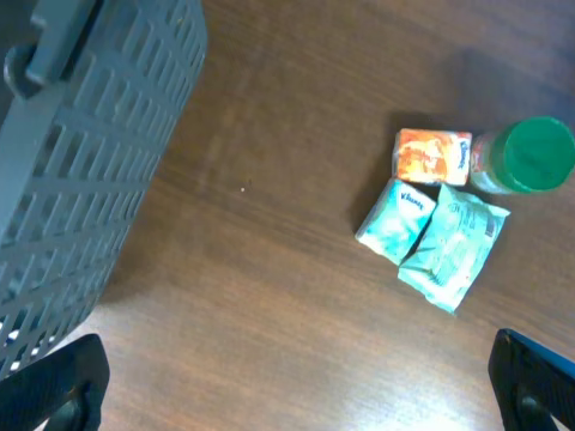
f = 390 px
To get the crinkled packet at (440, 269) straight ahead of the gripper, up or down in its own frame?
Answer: You'd move down.
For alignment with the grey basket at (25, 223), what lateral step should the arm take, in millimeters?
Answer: I'd say 137mm to the left.
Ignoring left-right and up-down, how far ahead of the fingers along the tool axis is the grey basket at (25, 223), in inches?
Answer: 3.9in in the pointing direction.
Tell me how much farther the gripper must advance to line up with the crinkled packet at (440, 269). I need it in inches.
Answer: 9.9in from the fingertips.
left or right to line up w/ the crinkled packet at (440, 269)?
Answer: Going by the photo, right.
